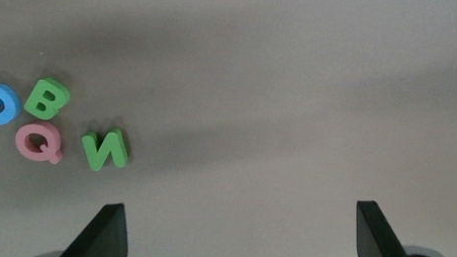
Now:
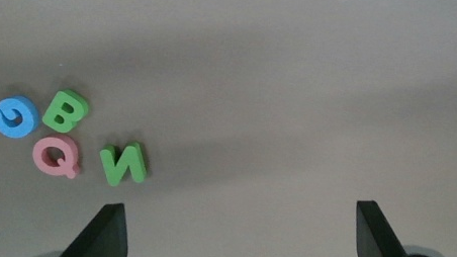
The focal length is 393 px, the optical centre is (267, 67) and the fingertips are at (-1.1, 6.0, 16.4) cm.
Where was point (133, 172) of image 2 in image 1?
[115, 157]
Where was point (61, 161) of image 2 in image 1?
[43, 147]
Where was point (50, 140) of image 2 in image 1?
[32, 126]
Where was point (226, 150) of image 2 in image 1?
[212, 134]
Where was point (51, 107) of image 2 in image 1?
[32, 95]
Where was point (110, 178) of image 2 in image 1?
[93, 163]
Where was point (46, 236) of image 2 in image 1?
[31, 219]
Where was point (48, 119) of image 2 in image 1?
[29, 107]
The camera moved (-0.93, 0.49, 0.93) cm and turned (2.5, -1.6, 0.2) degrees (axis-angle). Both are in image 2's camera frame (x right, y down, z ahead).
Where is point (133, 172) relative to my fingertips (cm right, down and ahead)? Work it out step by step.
Same point in image 1: (115, 157)
Lens distortion: small
Without the rotation = (115, 157) rotated by (-2.5, 1.6, -0.2) degrees = (126, 175)
Disparity in x = 126 - 133 = -7 px, too small to triangulate
Depth ~ 30.4 cm
Right of the camera = (x - centre x) * depth / focal length = (133 - 267) * 30.4 / 393 = -10.4 cm
Down from the camera = (y - centre y) * depth / focal length = (172 - 67) * 30.4 / 393 = 8.1 cm
From the fingertips = (right, down, depth) - fingertips = (-10.4, 8.1, 30.4) - (-1.1, 6.0, 16.4) = (-9.3, 2.1, 14.0) cm
Between the fingers? no
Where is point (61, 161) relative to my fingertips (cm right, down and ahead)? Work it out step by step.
Same point in image 1: (43, 147)
Lens distortion: small
Without the rotation = (43, 147) rotated by (-2.5, 1.6, -0.2) degrees = (56, 164)
Disparity in x = 56 - 61 = -5 px, too small to triangulate
Depth ~ 30.3 cm
Right of the camera ~ -16.1 cm
Down from the camera ~ 7.3 cm
From the fingertips = (right, down, depth) - fingertips = (-16.1, 7.3, 30.3) - (-1.1, 6.0, 16.4) = (-15.0, 1.3, 13.9) cm
Between the fingers? no
